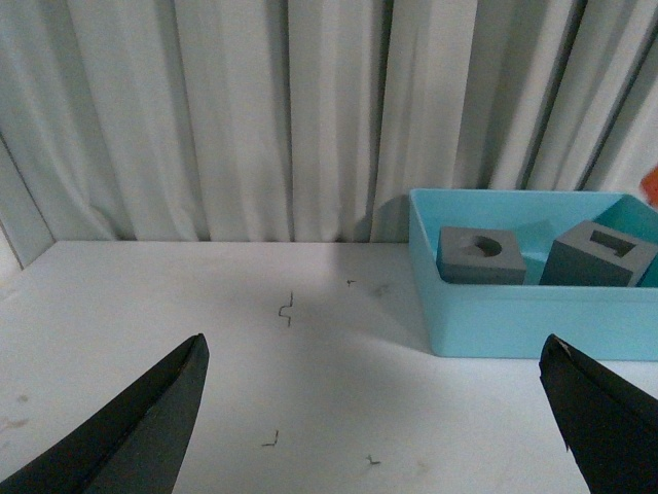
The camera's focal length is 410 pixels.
Prompt: Looking at this photo, what's the depth of pixel (483,339) (mm)? Tell me briefly.
Response: I'd estimate 428 mm.

Prompt: Estimate how far from the lens pixel (308,247) is. I need it in mm. Tell me briefly.
Response: I'd estimate 649 mm.

Prompt: camera to pixel (403,398) longer than camera to pixel (83,109)?
Response: No

Prompt: I'd like the distance from the camera to pixel (242,36). I need it in mm. Tell me briefly.
Response: 493 mm from the camera.

Prompt: Depth reading at pixel (512,129) (mm)? Tell me briefly.
Response: 553 mm.

Prompt: Distance of pixel (126,31) from the lens (mm)? Tell me briefly.
Response: It's roughly 485 mm from the lens.

Prompt: how far is it pixel (83,109) to pixel (483,339)
I need it in mm. Tell me briefly.
Response: Looks like 579 mm.

